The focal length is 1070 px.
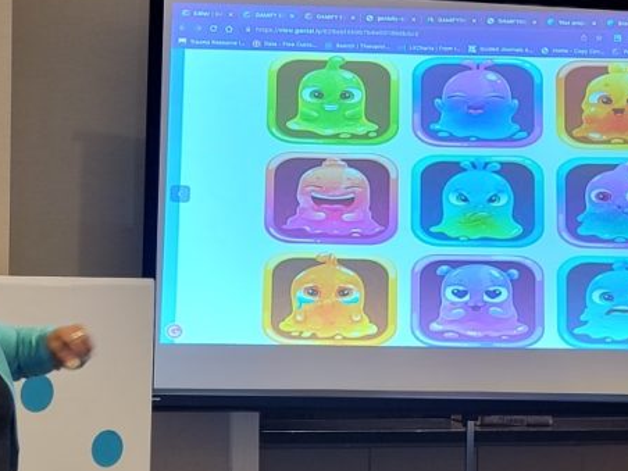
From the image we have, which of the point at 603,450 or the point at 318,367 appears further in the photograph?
the point at 603,450

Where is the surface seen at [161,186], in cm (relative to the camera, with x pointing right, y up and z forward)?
(-48, 15, 335)

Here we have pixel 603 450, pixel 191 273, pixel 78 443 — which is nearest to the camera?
pixel 78 443

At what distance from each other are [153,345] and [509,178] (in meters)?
1.29

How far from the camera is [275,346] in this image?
3.36 metres

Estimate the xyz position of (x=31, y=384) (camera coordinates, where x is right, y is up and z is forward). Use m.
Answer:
(-0.74, -0.39, 2.80)

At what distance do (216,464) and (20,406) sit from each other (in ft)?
3.34

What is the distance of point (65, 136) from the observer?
3584 mm

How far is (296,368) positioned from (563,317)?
88 centimetres

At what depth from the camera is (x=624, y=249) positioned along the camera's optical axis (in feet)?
11.5

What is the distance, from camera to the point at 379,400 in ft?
11.0

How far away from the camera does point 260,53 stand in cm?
345

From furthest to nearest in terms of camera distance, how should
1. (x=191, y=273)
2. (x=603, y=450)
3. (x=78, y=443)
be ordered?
(x=603, y=450), (x=191, y=273), (x=78, y=443)

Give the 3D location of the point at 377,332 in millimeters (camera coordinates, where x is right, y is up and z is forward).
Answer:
(200, -308, 3396)

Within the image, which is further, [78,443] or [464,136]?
[464,136]

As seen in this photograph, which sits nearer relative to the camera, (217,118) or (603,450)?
(217,118)

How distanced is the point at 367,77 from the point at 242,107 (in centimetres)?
42

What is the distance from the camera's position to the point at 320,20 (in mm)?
3487

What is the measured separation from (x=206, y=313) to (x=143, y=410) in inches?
19.9

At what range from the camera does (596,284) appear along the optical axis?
11.5 ft

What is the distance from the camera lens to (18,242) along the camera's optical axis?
11.6 feet

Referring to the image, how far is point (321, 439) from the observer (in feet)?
12.3

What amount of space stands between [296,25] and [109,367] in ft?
4.21
